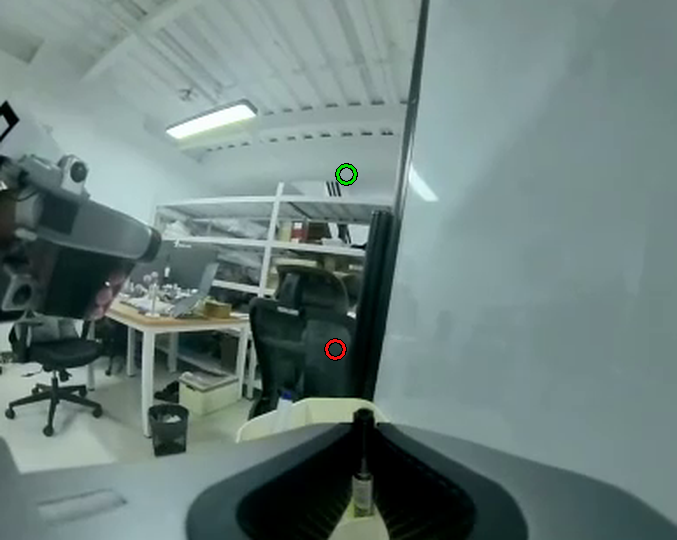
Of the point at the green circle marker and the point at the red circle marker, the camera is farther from the point at the green circle marker.
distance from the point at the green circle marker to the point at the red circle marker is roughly 2.36 m
